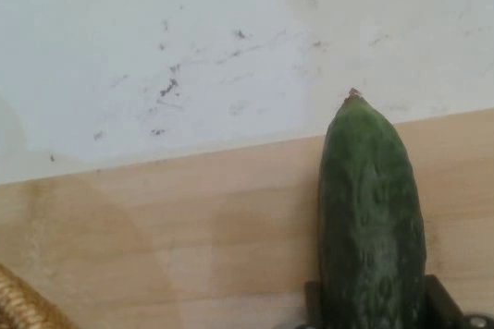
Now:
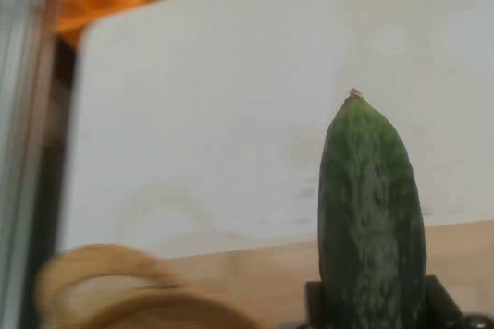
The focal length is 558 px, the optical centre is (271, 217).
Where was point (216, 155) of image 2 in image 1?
[33, 41]
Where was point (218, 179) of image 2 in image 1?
[33, 76]
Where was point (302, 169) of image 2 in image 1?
[157, 56]
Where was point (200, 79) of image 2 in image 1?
out of view
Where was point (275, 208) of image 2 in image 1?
[114, 117]
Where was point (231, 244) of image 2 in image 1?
[46, 175]
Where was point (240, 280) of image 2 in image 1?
[45, 229]
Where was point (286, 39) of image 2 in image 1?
out of view
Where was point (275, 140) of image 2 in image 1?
[120, 13]
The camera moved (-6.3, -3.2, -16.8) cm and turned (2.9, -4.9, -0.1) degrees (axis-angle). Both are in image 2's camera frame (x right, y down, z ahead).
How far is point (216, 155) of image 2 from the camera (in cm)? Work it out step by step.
Match in image 1: (33, 41)
Lens distortion: small
With the camera's turn undone = (33, 41) rotated by (-2.9, 4.9, 0.1) degrees = (91, 76)
Shift in x = 91 - 216 = -125 px
Pixels from centre = 91 - 271 = -180 px
Depth = (focal length · move right - pixels from centre · move ahead) / shift = (558 · (-6.3) - (-180) · (-16.8)) / (-125) = (-3515.4 - 3024) / (-125) = -6539.4 / (-125) = 52.3 cm
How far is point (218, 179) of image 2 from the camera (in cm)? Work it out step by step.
Match in image 1: (33, 76)
Lens distortion: small
With the camera's turn undone = (33, 76) rotated by (-2.9, 4.9, 0.1) degrees = (90, 109)
Shift in x = 90 - 218 = -128 px
Pixels from centre = 90 - 271 = -181 px
Depth = (focal length · move right - pixels from centre · move ahead) / shift = (558 · (-6.3) - (-181) · (-16.8)) / (-128) = (-3515.4 - 3040.8) / (-128) = -6556.2 / (-128) = 51.2 cm
